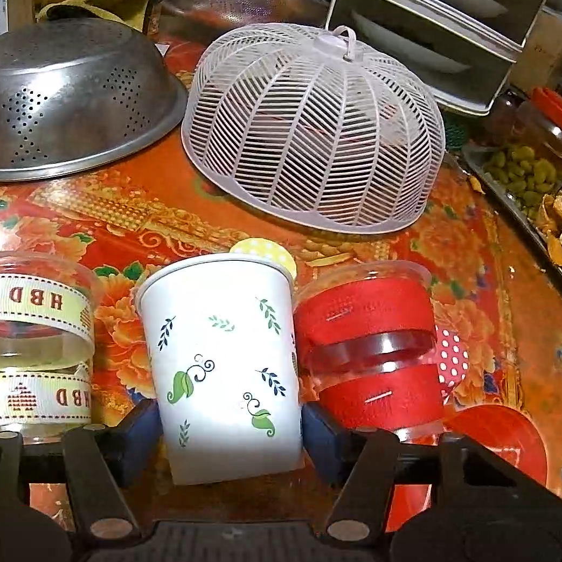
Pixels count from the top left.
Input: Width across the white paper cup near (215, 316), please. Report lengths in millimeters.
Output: 49 mm
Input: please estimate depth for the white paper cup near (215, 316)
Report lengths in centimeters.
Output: 13.0 cm
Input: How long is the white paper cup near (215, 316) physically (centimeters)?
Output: 7.4 cm
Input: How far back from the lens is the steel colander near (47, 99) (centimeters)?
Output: 23.0 cm
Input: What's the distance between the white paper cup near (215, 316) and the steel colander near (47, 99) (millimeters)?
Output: 219 mm
